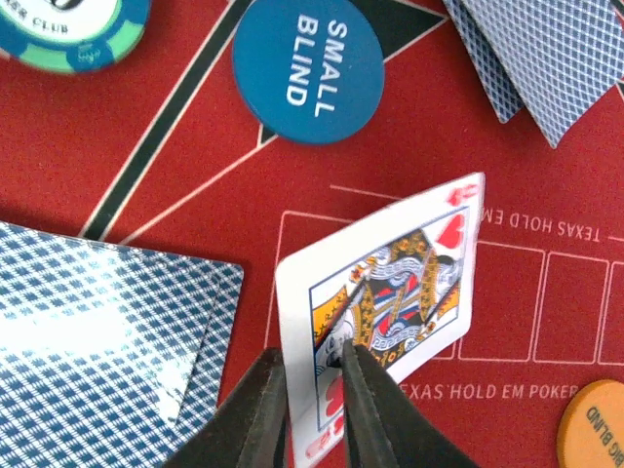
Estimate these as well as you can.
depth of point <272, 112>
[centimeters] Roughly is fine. 11 centimeters
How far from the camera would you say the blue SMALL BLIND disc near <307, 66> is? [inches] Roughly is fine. 5 inches
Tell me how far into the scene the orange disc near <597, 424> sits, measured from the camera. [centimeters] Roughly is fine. 16 centimeters
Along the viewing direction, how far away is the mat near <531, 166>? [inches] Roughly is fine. 6 inches
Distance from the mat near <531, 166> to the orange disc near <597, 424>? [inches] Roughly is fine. 5 inches
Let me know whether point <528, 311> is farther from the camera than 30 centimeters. no
